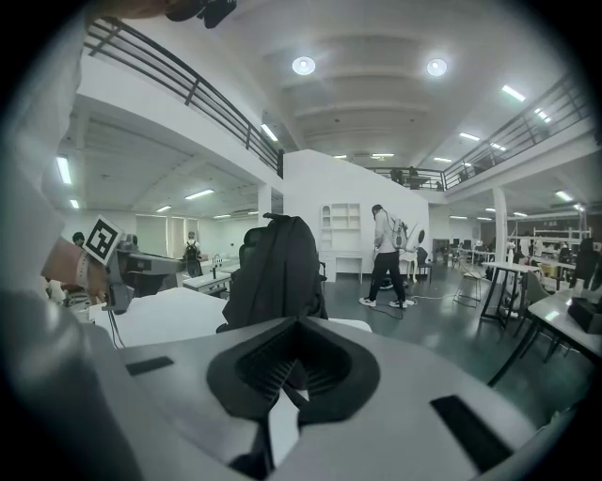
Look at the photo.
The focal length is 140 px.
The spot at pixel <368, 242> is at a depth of 2.93 meters.
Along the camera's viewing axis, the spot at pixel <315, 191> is 3.16 meters out.
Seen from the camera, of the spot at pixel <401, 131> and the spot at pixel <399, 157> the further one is the spot at pixel <399, 157>.
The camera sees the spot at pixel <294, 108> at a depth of 3.23 meters.
